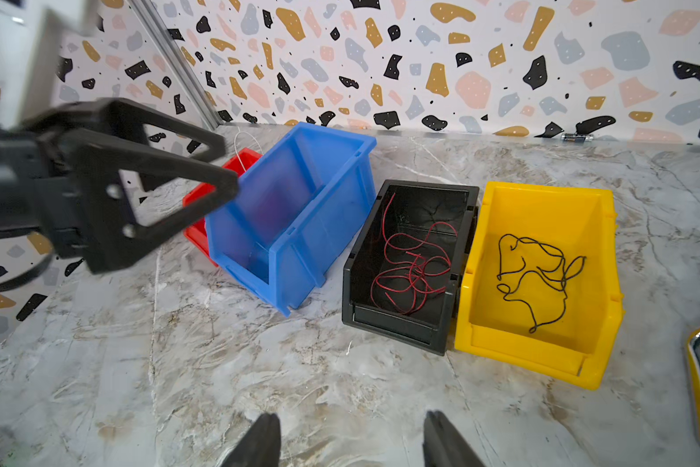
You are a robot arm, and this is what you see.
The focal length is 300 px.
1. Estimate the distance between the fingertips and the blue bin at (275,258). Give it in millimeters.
266 mm
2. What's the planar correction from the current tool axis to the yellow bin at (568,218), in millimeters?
242 mm right, then 24 mm down
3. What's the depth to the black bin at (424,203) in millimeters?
393 mm
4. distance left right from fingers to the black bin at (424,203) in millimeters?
93 mm right
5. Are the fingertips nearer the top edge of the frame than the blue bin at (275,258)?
no
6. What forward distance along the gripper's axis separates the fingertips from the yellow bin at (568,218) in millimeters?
257 mm
